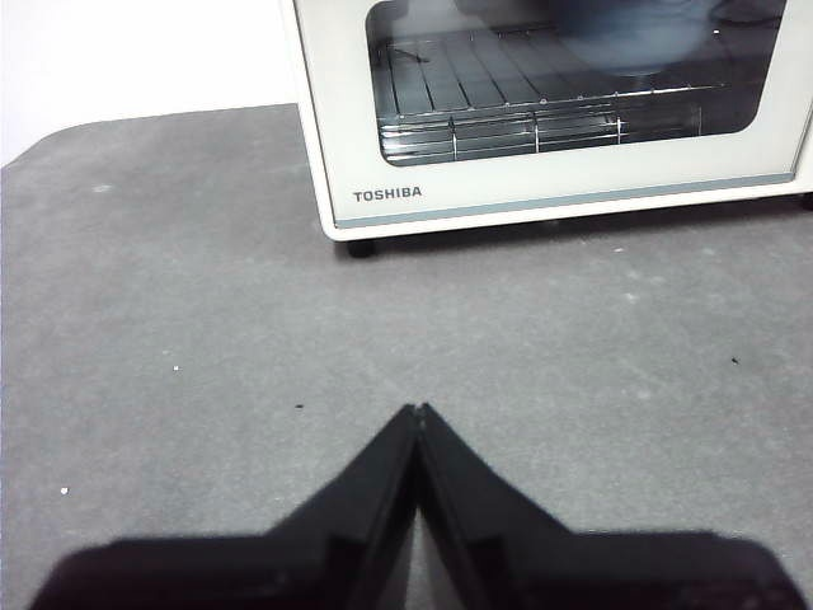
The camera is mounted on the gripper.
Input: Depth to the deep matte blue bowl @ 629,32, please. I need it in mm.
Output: 310 millimeters
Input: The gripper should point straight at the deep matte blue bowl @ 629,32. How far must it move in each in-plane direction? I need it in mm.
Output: 114 millimeters to the right; 100 millimeters up
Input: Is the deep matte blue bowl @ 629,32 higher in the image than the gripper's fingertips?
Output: yes
